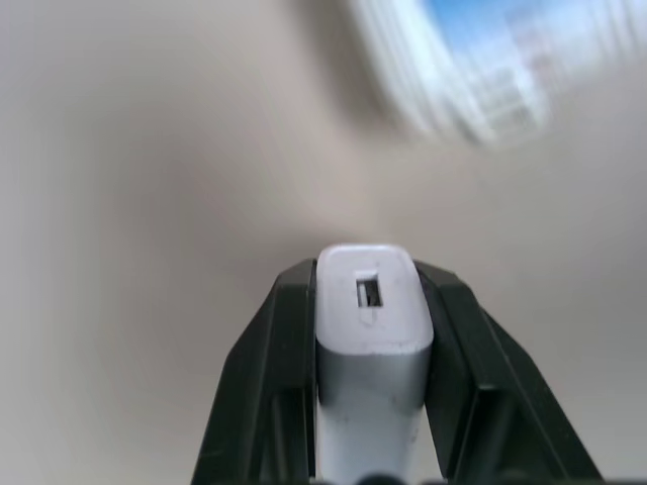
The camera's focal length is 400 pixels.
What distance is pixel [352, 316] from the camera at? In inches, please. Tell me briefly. Approximately 3.0 in.
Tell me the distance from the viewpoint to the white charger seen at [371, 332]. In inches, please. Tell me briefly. That's 2.9 in.
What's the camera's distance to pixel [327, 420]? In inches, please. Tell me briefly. The camera is 3.1 in from pixel [327, 420].
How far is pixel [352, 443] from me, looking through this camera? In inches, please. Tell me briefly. Roughly 3.2 in.
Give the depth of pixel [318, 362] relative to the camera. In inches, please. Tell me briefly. That's 2.9 in.
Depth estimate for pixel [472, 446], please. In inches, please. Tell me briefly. 2.5 in or so.
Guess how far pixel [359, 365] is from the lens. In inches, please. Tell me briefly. 2.8 in.
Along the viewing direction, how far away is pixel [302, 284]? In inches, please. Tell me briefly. Estimated at 3.2 in.
